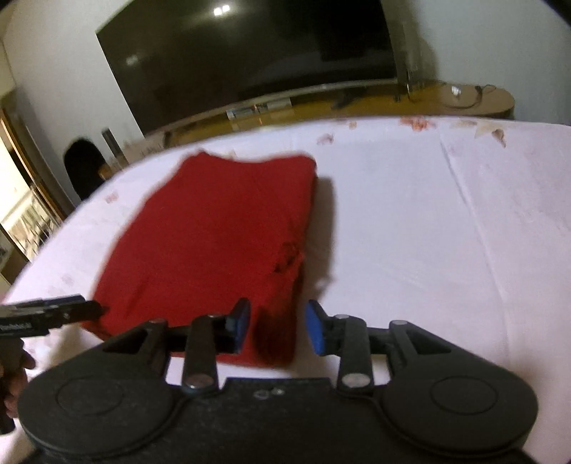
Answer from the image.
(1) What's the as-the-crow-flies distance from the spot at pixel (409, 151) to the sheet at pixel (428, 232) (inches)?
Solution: about 6.3 in
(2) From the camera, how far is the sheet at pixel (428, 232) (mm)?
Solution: about 221 mm
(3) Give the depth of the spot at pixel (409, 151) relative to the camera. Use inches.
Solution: about 12.7 in
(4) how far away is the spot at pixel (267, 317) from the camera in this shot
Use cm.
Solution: about 17.2 cm
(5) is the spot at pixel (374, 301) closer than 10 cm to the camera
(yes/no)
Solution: no
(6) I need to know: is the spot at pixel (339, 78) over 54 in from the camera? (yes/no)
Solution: no
